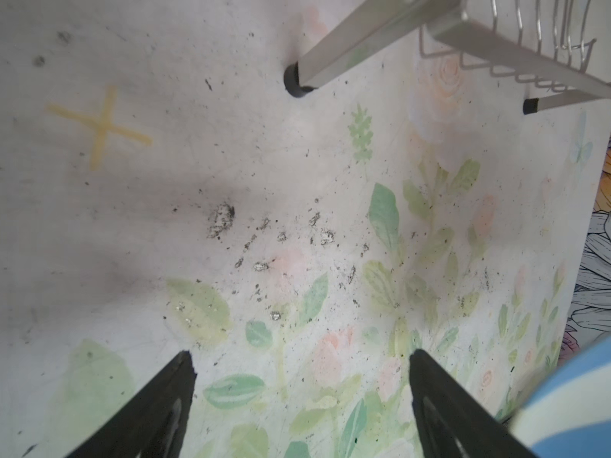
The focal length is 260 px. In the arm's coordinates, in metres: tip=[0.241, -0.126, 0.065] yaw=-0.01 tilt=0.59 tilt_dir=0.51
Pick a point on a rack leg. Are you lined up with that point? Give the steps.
Rack leg: pixel (382, 20)
Going straight down, the gripper lands at: (250, 297)
Offset right in the image: about 0.027 m
Offset up in the image: about 0.111 m
Image right, in the arm's axes = (cos(yaw), sin(yaw)) = (cos(-0.01), sin(-0.01)) = (1.000, -0.010)
Image up, in the arm's axes = (-sin(yaw), cos(yaw)) = (0.010, 1.000)
Move = offset right * image right + offset up * image up = 0.027 * (1.000, -0.010) + 0.111 * (0.010, 1.000) = (0.028, 0.111) m
Target = tip + move = (0.241, -0.126) + (0.028, 0.111) = (0.269, -0.015) m
Distance to move = sqrt(0.028^2 + 0.111^2) = 0.114 m
Lined up (within 0.02 m)? 0.114 >= 0.02, so no
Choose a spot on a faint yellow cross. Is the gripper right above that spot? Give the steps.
Faint yellow cross: pixel (99, 123)
Going straight down, the gripper lands at: (250, 297)
Offset right in the image: about -0.058 m
Offset up in the image: about 0.084 m
Image right, in the arm's axes = (cos(yaw), sin(yaw)) = (cos(-0.01), sin(-0.01)) = (1.000, -0.010)
Image up, in the arm's axes = (-sin(yaw), cos(yaw)) = (0.010, 1.000)
Move = offset right * image right + offset up * image up = -0.058 * (1.000, -0.010) + 0.084 * (0.010, 1.000) = (-0.057, 0.085) m
Target = tip + move = (0.241, -0.126) + (-0.057, 0.085) = (0.184, -0.041) m
Distance to move = sqrt((-0.057)^2 + 0.085^2) = 0.102 m
Lined up (within 0.02 m)? 0.102 >= 0.02, so no
